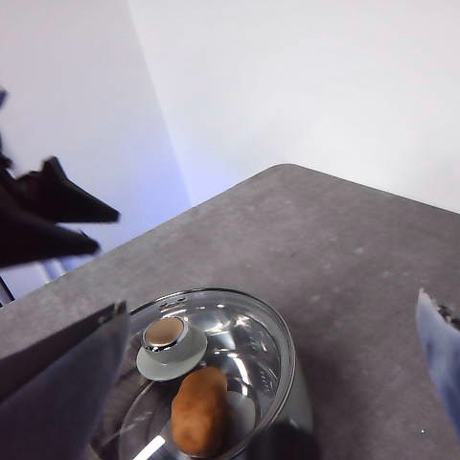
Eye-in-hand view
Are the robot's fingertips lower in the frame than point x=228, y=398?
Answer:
no
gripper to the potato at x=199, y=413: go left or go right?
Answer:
left
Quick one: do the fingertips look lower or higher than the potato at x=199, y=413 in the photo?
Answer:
higher
